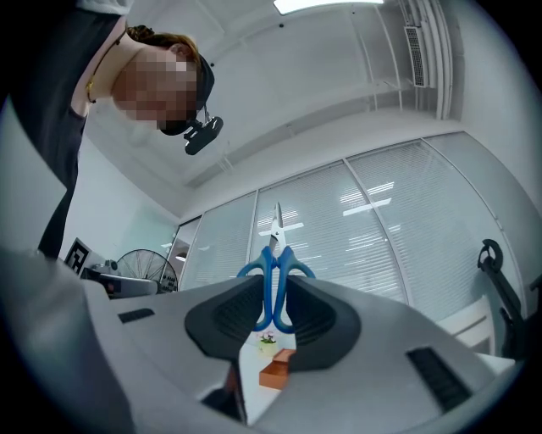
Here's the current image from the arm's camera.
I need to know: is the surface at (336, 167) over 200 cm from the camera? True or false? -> false
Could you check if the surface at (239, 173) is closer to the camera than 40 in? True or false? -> false
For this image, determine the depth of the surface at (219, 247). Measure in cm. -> approx. 128.0 cm
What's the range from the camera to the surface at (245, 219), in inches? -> approx. 53.0 in
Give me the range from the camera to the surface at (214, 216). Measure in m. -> approx. 1.646 m
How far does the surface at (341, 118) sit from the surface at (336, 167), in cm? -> approx. 127.5 cm
